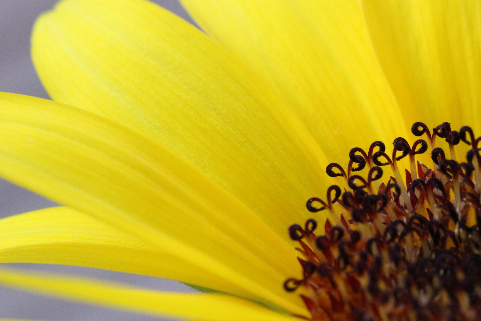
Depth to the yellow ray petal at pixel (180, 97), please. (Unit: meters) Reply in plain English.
Close to 0.120 metres.
